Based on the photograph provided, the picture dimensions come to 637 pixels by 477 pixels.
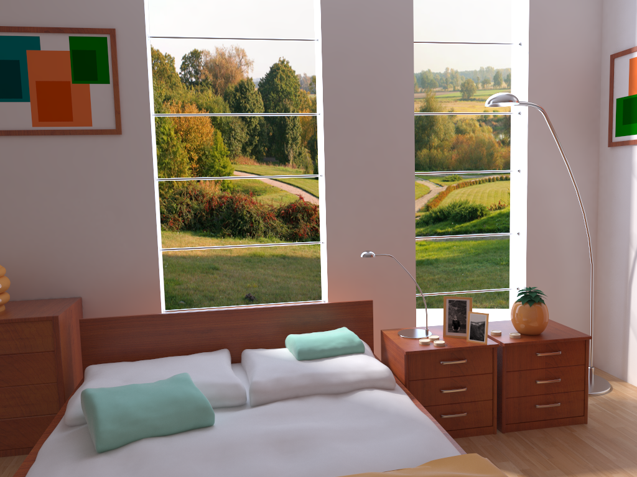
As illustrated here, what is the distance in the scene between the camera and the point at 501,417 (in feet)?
8.33

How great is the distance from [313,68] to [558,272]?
2.83m

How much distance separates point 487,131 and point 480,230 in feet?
2.92

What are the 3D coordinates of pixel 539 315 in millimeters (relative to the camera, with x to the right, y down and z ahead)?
(1024, 359, 2554)

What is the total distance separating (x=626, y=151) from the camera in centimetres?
304

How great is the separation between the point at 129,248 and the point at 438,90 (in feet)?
10.7

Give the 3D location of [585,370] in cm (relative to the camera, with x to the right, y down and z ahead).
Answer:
(125, 62, 259)

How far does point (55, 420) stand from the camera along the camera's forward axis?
214cm

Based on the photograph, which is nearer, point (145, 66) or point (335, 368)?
point (335, 368)

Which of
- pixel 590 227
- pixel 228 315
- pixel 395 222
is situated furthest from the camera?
pixel 590 227

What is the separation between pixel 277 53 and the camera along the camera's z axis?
4917 mm

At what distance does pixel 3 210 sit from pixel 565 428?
289cm

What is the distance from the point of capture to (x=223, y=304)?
5037 mm

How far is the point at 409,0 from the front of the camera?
2.98m

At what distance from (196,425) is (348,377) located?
2.11 ft

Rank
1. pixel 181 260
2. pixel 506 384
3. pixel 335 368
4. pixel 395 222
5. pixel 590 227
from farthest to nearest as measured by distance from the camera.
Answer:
pixel 181 260 > pixel 590 227 > pixel 395 222 > pixel 506 384 > pixel 335 368

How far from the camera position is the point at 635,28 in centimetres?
294

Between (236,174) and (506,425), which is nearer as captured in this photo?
(506,425)

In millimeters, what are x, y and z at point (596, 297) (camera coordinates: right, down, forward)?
(1687, 360, 3343)

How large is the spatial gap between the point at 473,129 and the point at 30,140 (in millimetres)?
3647

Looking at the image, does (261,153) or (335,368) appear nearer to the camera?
(335,368)

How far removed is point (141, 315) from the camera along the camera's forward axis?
2.64m

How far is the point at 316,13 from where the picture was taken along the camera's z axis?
3.00 meters
